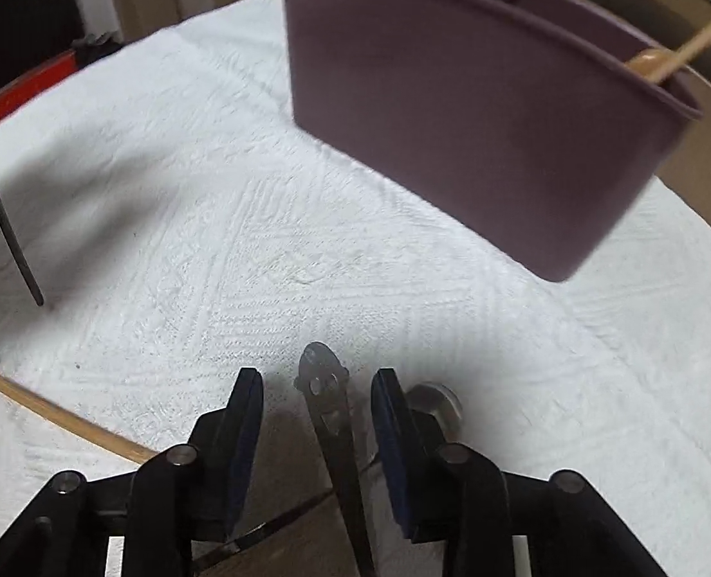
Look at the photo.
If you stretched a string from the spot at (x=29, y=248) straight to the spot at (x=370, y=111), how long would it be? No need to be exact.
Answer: around 19 cm
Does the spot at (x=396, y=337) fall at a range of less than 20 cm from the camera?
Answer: yes
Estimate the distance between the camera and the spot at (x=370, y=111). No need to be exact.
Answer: around 17 cm
